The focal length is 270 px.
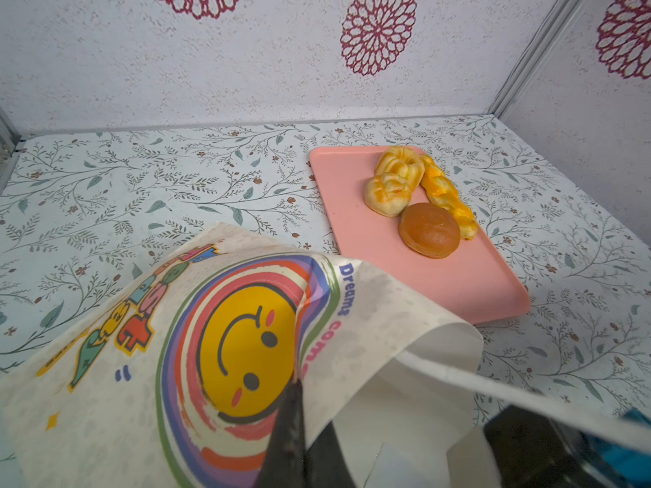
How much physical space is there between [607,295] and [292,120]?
26.61 inches

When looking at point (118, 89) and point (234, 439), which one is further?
point (118, 89)

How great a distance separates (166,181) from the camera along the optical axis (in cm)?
45.3

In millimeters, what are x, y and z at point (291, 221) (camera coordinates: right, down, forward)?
(-60, -35, 456)

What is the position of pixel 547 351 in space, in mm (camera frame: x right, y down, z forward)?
(302, 138, 406)

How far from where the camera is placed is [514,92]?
0.815 meters

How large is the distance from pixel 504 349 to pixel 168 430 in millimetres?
424

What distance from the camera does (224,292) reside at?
5.16 inches

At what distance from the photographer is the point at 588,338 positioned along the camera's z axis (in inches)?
17.07

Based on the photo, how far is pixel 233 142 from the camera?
546mm

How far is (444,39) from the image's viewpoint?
660 mm

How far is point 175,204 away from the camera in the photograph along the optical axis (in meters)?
0.429

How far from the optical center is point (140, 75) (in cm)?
48.8

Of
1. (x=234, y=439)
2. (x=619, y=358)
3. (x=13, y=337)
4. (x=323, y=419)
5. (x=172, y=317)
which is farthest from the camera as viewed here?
(x=619, y=358)

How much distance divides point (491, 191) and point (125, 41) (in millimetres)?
748

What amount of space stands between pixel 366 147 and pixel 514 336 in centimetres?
40.8

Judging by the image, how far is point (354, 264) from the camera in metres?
0.127

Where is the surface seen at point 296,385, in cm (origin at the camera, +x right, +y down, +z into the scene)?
(-0.9, 4.0, 8.2)

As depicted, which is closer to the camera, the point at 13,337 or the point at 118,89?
the point at 13,337

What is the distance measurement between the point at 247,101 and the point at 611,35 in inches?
31.30

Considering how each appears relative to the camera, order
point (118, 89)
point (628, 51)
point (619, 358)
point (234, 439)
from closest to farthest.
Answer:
point (234, 439)
point (619, 358)
point (118, 89)
point (628, 51)

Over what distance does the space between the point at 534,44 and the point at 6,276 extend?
1.152 metres
